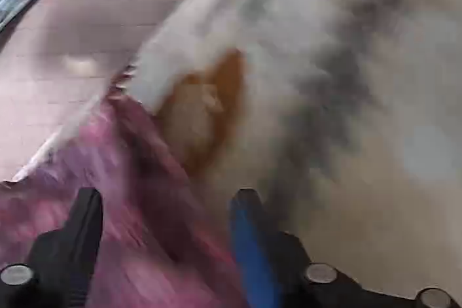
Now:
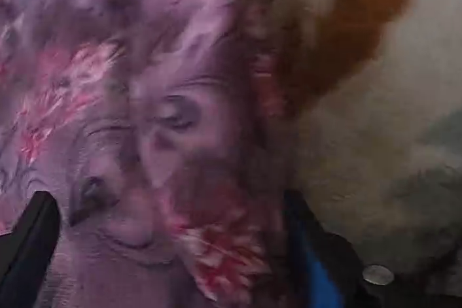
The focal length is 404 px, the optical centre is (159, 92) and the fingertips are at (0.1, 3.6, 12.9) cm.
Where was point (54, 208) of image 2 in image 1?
[99, 207]
